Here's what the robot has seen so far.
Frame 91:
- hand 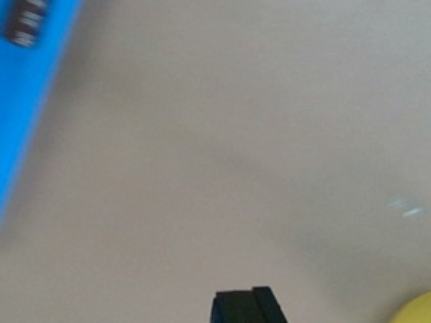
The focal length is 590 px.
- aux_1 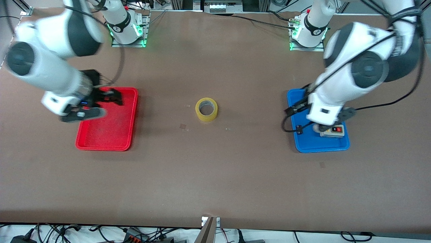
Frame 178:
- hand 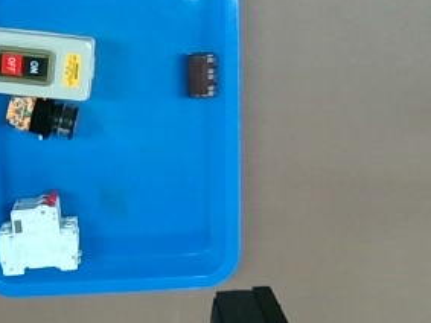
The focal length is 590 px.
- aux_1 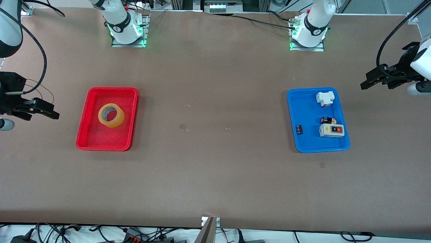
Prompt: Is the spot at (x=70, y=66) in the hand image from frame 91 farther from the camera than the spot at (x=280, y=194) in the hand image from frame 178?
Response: no

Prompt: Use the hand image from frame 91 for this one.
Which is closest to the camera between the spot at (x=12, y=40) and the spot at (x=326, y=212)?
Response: spot at (x=12, y=40)

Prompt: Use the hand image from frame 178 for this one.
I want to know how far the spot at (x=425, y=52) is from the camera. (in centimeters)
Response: 62.9

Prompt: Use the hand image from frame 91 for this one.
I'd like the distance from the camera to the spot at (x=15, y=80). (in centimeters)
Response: 45.6

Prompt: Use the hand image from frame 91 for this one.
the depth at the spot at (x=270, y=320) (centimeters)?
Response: 16.7

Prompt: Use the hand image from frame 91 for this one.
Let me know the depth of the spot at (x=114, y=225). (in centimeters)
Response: 51.6

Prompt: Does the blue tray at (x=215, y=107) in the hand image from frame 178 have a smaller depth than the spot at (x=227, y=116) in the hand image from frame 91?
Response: no

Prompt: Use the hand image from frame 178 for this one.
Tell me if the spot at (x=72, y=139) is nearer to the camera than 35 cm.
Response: no

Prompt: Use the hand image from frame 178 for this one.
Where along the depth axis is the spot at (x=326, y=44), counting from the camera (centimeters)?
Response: 60.7

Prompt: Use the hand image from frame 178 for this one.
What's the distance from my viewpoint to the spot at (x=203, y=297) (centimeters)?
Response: 65.6

